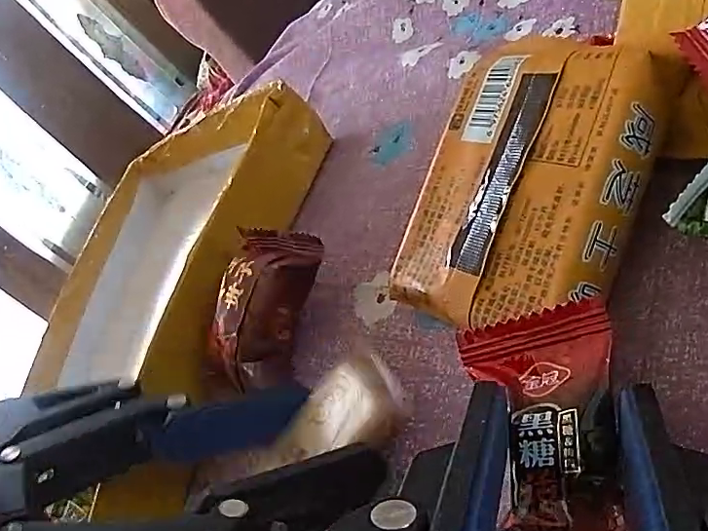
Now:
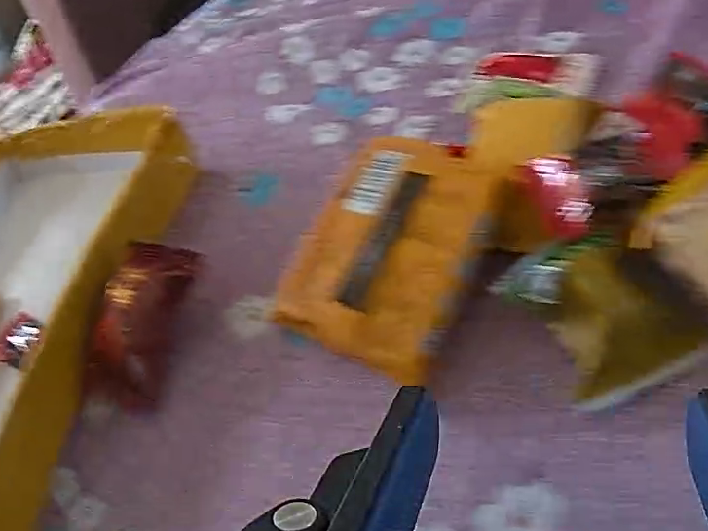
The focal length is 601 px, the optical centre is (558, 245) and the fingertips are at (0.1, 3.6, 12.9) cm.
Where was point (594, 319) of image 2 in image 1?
out of view
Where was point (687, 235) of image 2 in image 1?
out of view
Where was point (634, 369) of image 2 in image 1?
out of view
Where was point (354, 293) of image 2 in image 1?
[472, 249]
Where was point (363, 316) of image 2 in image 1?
[485, 278]
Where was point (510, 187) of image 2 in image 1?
[670, 65]
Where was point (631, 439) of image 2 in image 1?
out of view
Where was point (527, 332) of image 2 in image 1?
out of view
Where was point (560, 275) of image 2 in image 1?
out of view
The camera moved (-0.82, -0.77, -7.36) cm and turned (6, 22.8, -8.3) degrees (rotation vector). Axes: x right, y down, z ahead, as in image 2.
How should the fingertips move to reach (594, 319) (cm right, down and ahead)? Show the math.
In image 1: out of view, so can't triangulate
Depth ≈ 19.0 cm
Right of the camera = (x − centre x) × depth / focal length = (594 − 558) × 19.0 / 601 = 1.1 cm
Down from the camera = (y − centre y) × depth / focal length = (319 − 245) × 19.0 / 601 = 2.3 cm
From the fingertips = (right, down, depth) − fingertips = (1.1, 2.3, 19.0) − (0.1, 3.6, 12.9) = (1.0, -1.3, 6.1) cm
Between the fingers? no
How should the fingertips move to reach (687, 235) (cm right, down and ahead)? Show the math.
In image 1: out of view, so can't triangulate
Depth ≈ 19.3 cm
Right of the camera = (x − centre x) × depth / focal length = (687 − 558) × 19.3 / 601 = 4.1 cm
Down from the camera = (y − centre y) × depth / focal length = (235 − 245) × 19.3 / 601 = -0.3 cm
From the fingertips = (right, down, depth) − fingertips = (4.1, -0.3, 19.3) − (0.1, 3.6, 12.9) = (4.0, -3.9, 6.4) cm
Between the fingers? no
